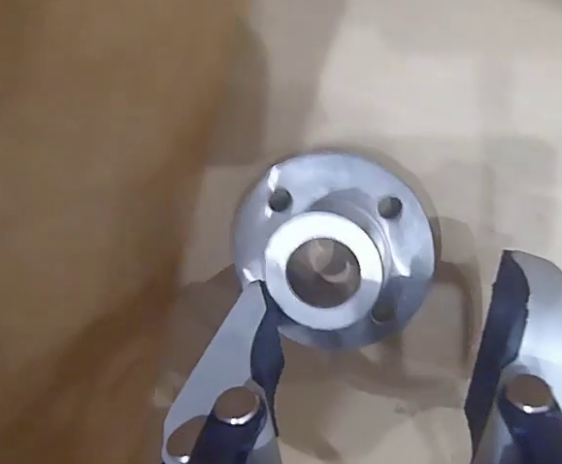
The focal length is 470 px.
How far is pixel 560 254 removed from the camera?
0.401ft

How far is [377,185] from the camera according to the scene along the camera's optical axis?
0.125 m

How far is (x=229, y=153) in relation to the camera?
140 mm

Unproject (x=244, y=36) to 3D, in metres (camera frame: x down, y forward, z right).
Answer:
(-0.050, 0.133, -0.010)

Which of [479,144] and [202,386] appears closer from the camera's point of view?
[202,386]

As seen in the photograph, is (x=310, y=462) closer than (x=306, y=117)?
No

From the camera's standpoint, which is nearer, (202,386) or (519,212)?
(202,386)

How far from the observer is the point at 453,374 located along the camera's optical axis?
137mm

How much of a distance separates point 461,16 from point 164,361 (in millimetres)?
135

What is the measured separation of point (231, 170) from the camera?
14.1 centimetres

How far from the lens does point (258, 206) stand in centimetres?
13.4

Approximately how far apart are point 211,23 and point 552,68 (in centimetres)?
8.5

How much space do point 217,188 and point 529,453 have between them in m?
0.108

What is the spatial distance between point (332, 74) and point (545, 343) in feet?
0.286

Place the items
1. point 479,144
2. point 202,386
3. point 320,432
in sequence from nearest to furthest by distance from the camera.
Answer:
1. point 202,386
2. point 479,144
3. point 320,432

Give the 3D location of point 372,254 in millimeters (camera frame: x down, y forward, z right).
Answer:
(6, 119, 22)

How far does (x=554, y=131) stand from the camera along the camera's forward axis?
0.117 meters

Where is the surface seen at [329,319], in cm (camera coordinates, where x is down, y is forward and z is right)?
(2.4, 12.3, 1.1)

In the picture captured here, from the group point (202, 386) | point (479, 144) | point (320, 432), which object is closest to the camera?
point (202, 386)

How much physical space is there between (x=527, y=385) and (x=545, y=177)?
0.225 ft

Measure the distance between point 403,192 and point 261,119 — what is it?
43 mm

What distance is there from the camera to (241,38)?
0.133m

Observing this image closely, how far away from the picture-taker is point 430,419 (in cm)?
14.2
